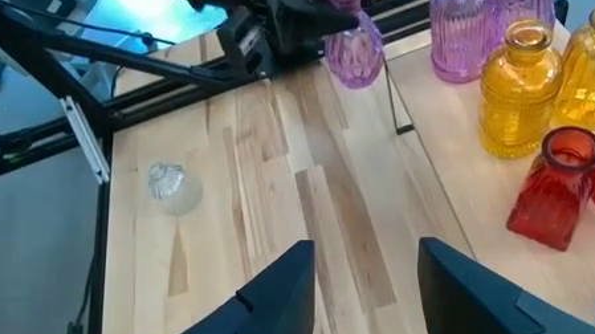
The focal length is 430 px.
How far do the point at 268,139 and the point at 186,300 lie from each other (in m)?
0.273

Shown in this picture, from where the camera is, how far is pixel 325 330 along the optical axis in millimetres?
514

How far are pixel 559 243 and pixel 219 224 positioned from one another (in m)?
0.452

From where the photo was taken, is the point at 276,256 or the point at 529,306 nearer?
the point at 529,306

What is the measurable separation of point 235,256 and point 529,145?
40.2 centimetres

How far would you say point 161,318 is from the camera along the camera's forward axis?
1.933 feet

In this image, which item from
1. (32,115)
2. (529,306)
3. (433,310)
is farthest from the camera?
(32,115)

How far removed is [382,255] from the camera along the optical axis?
1.777ft

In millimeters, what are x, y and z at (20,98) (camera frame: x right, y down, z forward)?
(-1567, -385, 2552)

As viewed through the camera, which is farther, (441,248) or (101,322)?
(101,322)

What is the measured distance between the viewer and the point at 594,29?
0.333m

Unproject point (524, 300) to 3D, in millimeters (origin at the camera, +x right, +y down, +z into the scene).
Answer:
(38, 22, 69)

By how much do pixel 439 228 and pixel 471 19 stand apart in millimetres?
256

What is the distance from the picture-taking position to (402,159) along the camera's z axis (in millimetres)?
608

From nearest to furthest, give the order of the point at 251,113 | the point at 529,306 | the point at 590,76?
the point at 529,306
the point at 590,76
the point at 251,113

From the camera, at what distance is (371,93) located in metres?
0.692

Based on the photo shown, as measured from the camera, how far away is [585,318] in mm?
311

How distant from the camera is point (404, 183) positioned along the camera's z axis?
1.927 ft

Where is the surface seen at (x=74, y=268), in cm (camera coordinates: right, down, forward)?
(-87.2, 40.0, 173.0)

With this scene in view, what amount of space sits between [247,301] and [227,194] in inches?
23.88

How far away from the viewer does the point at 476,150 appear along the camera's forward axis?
0.418 meters

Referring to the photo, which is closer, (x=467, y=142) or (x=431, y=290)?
(x=431, y=290)

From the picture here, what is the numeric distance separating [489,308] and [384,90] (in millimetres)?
646
